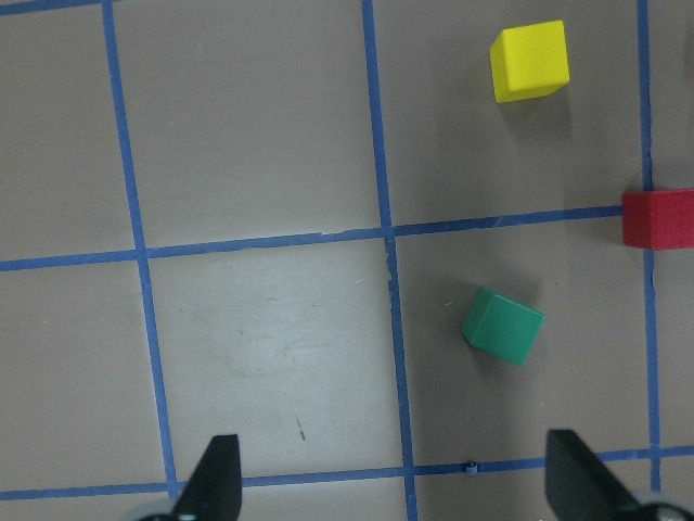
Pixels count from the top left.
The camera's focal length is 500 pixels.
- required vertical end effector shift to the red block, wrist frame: up: 65 mm
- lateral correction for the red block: right
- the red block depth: 417 mm
